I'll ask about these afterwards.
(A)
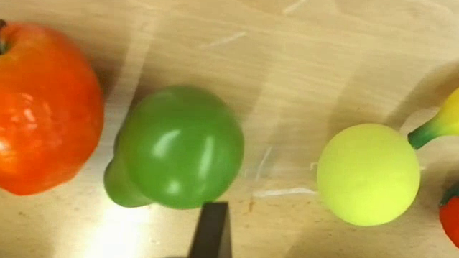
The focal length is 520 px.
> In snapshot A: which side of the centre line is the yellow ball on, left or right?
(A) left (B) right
B
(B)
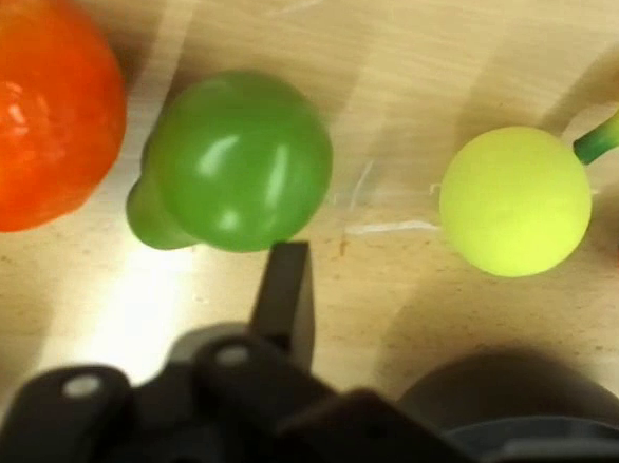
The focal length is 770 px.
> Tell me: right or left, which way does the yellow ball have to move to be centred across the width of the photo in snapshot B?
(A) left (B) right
A
